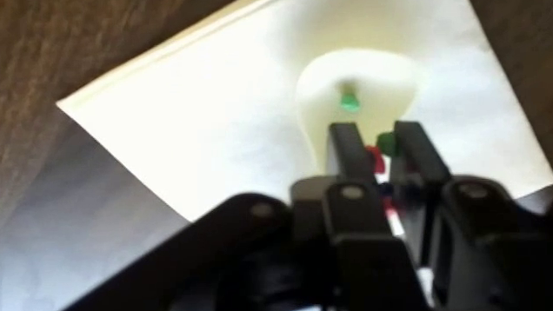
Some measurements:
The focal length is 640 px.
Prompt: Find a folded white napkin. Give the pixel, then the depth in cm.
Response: (209, 129), 21.2 cm

